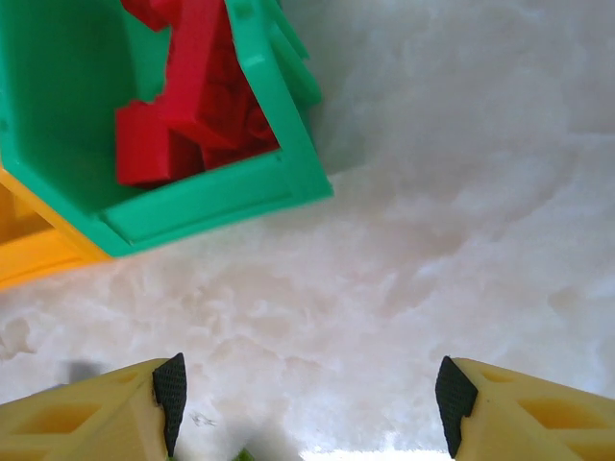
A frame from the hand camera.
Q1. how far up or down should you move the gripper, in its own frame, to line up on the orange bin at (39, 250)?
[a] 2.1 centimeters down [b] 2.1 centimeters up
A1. [a]

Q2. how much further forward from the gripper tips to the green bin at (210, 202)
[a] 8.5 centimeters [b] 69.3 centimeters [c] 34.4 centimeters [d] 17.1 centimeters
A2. [a]

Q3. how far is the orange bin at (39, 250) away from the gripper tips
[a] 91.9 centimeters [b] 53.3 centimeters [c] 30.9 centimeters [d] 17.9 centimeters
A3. [d]

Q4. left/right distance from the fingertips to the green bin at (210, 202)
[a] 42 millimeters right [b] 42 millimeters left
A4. [b]

